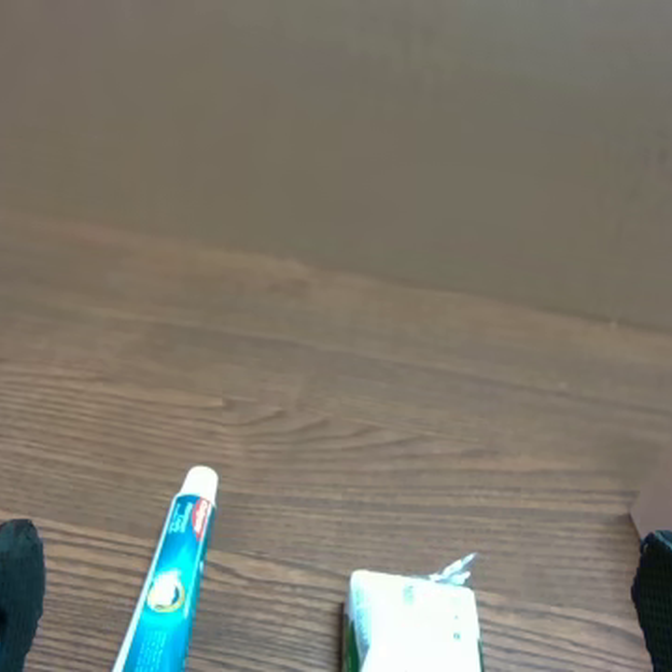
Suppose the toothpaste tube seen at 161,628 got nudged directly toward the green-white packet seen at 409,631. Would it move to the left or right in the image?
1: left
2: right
2
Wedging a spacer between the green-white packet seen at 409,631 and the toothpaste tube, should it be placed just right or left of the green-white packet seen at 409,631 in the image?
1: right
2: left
2
